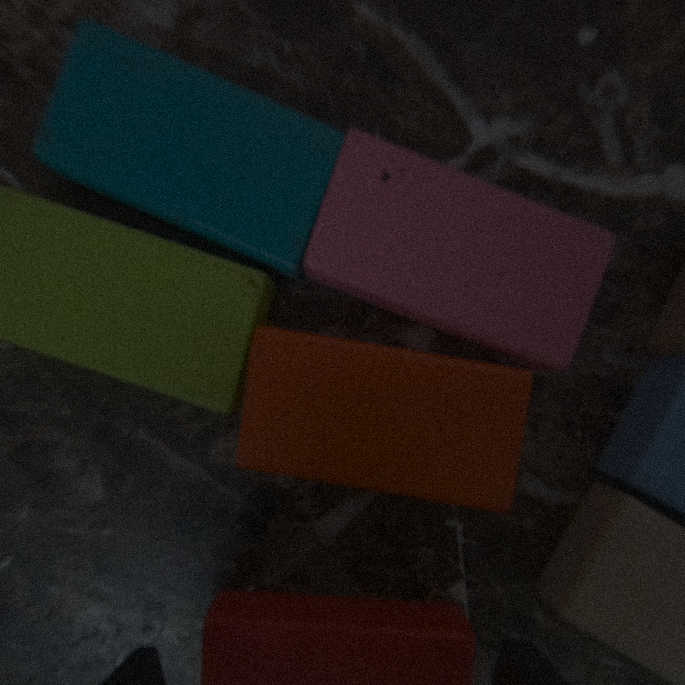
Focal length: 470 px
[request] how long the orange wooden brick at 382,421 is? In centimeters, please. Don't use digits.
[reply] Six centimetres
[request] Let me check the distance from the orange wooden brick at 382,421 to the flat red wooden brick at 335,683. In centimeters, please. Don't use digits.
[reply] Five centimetres
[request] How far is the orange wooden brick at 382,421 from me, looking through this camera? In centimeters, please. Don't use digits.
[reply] Ten centimetres
